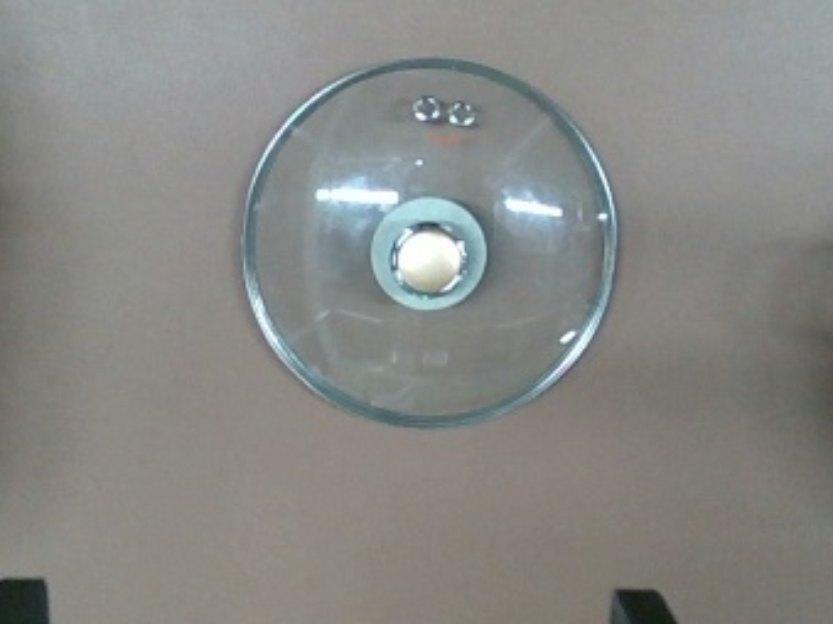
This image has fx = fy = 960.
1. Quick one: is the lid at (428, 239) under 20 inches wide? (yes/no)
Yes
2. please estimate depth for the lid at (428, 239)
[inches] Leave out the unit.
22.0
